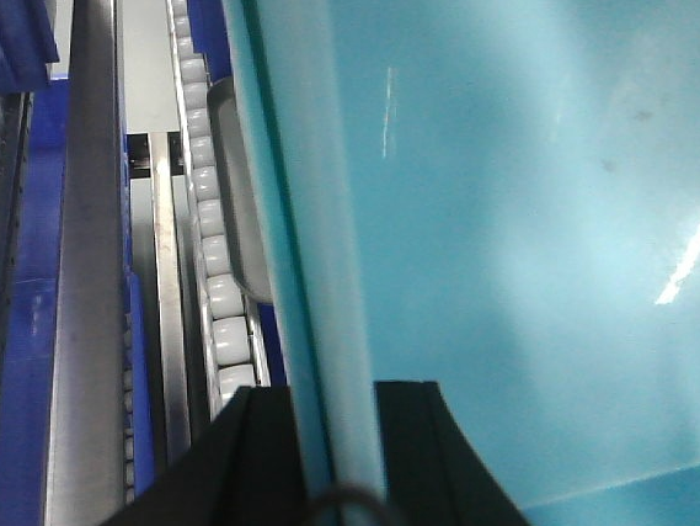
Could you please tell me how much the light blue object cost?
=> Can't tell from the photo
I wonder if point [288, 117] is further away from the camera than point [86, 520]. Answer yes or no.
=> no
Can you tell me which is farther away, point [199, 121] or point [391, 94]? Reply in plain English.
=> point [199, 121]
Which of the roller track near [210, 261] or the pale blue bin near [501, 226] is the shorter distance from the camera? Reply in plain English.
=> It looks like the pale blue bin is nearer.
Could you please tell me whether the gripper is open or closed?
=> The gripper looks closed around the edge of the light blue object.
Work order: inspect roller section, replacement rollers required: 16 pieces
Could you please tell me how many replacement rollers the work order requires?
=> The work order requires 16 pieces.
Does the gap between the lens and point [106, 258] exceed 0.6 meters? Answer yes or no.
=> no
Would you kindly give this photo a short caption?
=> Light blue container beside white rollers
